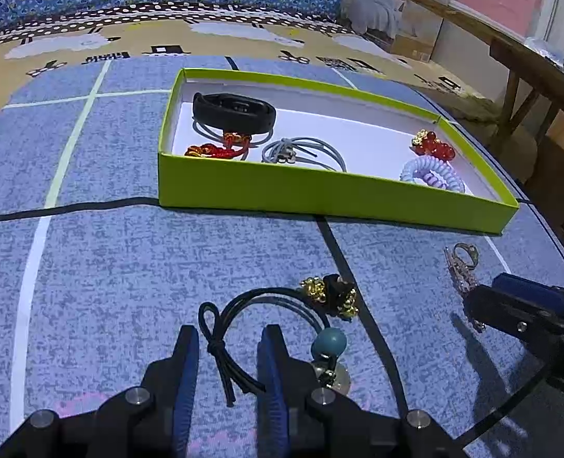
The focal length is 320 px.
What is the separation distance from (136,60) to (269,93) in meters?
0.196

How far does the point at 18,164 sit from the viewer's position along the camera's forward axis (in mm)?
163

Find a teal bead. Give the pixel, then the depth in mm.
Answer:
[330,343], 123 mm

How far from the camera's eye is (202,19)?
36.32 inches

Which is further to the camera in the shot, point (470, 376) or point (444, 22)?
point (444, 22)

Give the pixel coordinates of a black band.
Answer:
[233,111]

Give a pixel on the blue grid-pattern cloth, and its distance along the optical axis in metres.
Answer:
(104, 285), 0.124 metres

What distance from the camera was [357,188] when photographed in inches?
6.90

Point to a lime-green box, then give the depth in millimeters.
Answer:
[316, 199], 178 millimeters

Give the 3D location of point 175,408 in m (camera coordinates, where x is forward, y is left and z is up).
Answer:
(0.067, 0.025, -0.045)

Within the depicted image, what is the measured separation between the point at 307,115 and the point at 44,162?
0.227m

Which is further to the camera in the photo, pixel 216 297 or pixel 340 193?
pixel 340 193

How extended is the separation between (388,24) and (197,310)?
4.623 ft

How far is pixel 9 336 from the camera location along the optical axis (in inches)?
3.58

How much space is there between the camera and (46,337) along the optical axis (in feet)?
0.321

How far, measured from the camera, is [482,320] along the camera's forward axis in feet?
0.459

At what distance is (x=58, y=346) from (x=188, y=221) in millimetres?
91

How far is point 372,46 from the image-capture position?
1.116m

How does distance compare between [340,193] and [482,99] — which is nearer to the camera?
[340,193]

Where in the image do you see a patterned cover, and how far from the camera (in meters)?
[150, 36], 0.681 meters

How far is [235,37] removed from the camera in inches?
30.48

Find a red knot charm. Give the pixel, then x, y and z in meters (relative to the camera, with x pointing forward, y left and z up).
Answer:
[215,149], at (0.196, 0.041, 0.051)

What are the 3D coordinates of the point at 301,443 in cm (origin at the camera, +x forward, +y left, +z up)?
(6.3, -0.7, -5.0)
